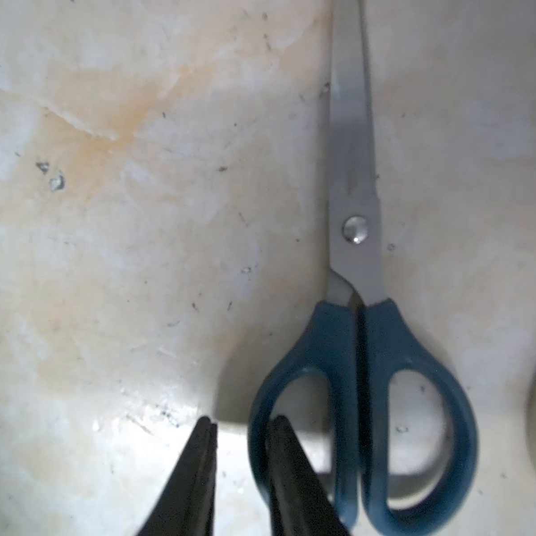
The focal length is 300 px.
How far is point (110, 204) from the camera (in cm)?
9.6
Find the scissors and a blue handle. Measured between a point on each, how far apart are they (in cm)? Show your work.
Scissors: pixel (354, 345), depth ≈ 9.0 cm
Blue handle: pixel (396, 352), depth ≈ 8.8 cm
Gap across the image ≈ 1.1 cm
Depth gap = 9.0 − 8.8 = 0.2 cm
Distance = √(gap across the image² + depth gap²) = √(1.1² + 0.2²) = 1.1 cm
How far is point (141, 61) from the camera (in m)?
0.090
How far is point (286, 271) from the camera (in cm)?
9.5
